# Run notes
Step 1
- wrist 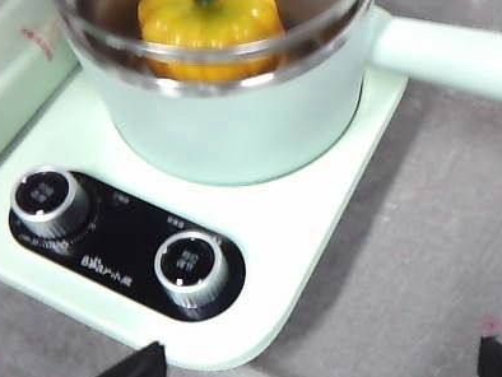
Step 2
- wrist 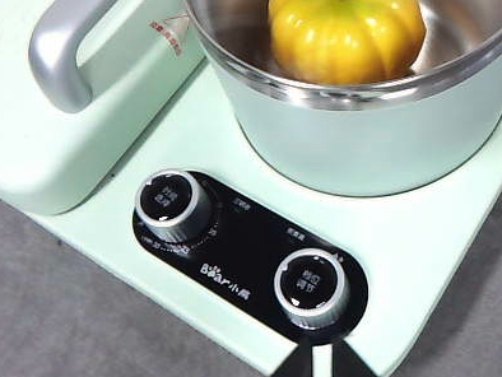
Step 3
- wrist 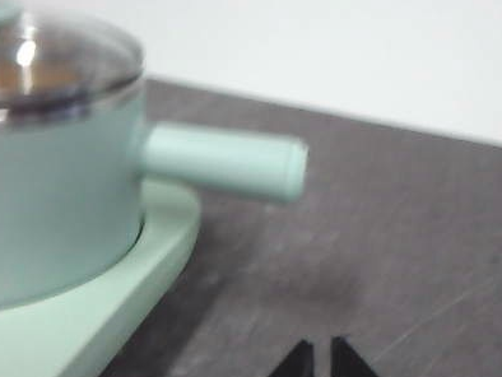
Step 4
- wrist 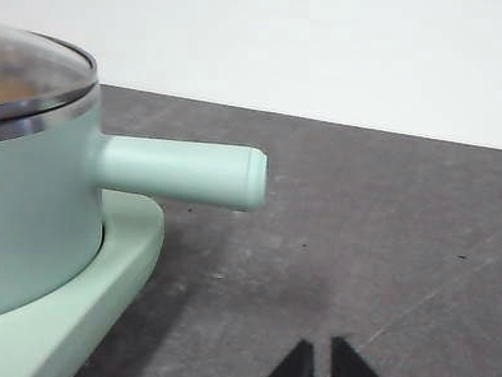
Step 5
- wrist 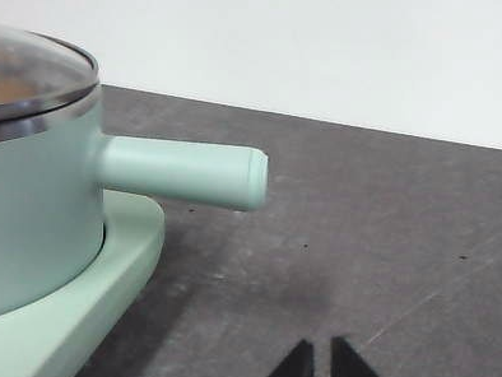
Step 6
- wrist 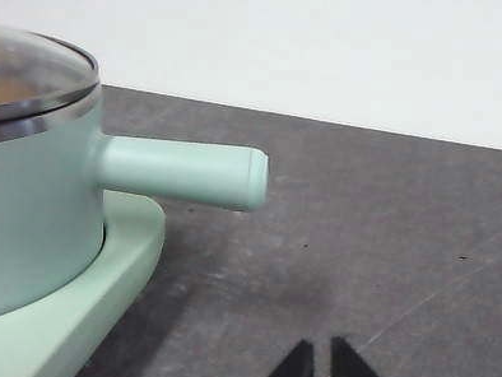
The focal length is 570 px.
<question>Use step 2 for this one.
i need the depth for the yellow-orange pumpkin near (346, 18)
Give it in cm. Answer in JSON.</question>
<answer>{"estimate_cm": 28.2}</answer>
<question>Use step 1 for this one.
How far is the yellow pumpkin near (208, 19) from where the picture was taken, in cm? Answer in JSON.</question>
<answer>{"estimate_cm": 32.1}</answer>
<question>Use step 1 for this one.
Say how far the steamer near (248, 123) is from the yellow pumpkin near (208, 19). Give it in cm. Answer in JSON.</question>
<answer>{"estimate_cm": 7.9}</answer>
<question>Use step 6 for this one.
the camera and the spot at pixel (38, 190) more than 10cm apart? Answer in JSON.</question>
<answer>{"estimate": true}</answer>
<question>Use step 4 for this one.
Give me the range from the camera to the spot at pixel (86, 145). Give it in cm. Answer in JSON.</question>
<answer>{"estimate_cm": 27.6}</answer>
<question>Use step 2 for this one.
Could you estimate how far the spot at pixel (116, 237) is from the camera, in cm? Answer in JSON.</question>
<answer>{"estimate_cm": 31.2}</answer>
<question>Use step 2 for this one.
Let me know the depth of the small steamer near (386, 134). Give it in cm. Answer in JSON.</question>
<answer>{"estimate_cm": 23.7}</answer>
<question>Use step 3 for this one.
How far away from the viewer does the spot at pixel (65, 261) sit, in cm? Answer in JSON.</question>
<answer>{"estimate_cm": 26.9}</answer>
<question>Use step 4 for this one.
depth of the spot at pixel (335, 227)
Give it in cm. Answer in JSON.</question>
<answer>{"estimate_cm": 47.7}</answer>
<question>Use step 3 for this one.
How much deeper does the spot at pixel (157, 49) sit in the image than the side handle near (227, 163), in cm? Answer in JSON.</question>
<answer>{"estimate_cm": 48.8}</answer>
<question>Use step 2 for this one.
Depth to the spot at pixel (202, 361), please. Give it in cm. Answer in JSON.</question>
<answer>{"estimate_cm": 32.9}</answer>
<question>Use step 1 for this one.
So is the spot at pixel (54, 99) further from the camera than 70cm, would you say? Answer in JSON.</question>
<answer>{"estimate": false}</answer>
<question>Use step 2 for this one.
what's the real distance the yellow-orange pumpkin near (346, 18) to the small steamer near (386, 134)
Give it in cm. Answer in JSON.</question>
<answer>{"estimate_cm": 7.6}</answer>
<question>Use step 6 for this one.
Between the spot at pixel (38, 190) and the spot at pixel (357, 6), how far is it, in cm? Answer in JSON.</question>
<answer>{"estimate_cm": 50.2}</answer>
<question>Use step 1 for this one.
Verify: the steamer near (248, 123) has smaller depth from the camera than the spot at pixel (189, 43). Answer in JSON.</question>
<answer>{"estimate": true}</answer>
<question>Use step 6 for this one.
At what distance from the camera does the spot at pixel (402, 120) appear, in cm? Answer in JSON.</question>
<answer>{"estimate_cm": 70.0}</answer>
